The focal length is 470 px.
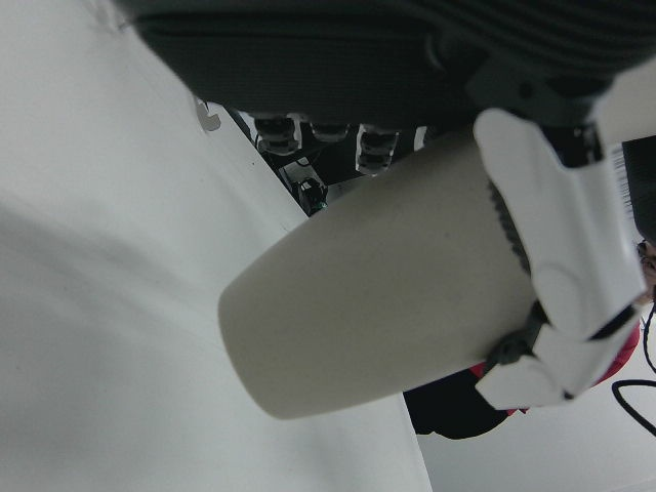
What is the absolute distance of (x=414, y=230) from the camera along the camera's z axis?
4.79 inches

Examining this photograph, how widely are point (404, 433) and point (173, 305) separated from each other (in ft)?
2.736

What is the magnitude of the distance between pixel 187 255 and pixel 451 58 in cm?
36.7

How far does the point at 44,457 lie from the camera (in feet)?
0.701

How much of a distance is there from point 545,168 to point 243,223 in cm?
51.9

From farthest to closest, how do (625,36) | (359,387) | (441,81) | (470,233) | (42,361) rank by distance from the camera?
1. (42,361)
2. (359,387)
3. (470,233)
4. (441,81)
5. (625,36)

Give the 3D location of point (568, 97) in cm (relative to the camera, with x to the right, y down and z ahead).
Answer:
(3.5, -2.1, 6.9)

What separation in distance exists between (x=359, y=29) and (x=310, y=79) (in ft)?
0.044

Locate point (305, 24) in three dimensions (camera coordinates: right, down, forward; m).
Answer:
(-0.004, -0.035, 0.075)

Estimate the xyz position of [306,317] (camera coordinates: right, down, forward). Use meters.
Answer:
(-0.006, 0.021, 0.136)

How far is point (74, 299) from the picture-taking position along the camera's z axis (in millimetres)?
267

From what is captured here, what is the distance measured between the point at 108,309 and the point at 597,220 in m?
0.282

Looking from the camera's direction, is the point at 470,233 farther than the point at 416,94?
Yes

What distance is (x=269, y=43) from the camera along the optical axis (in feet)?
0.258

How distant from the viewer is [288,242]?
147mm

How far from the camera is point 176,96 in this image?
52.5cm

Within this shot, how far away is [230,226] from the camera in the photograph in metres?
0.532

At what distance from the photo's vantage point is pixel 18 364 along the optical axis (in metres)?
0.219

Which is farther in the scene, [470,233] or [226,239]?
[226,239]

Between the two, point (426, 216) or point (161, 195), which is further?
point (161, 195)

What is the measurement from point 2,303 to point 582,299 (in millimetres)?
243

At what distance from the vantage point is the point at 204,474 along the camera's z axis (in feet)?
1.049

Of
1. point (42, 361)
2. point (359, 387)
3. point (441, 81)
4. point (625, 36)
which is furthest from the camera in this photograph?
point (42, 361)
